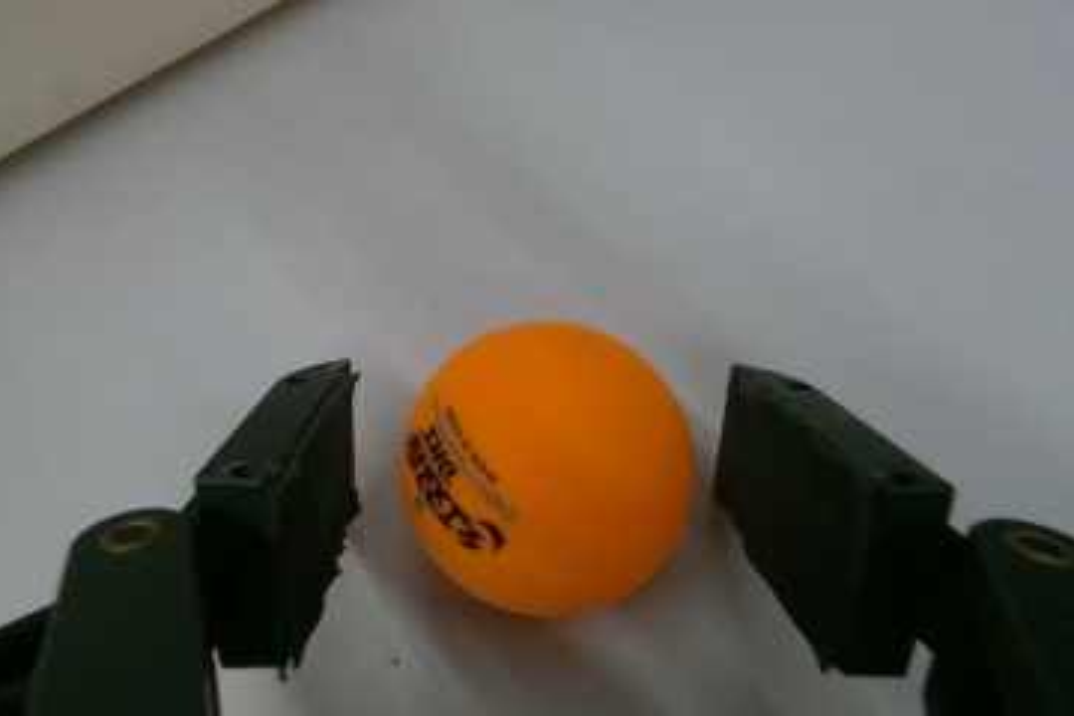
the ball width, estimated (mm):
38
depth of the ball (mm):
75
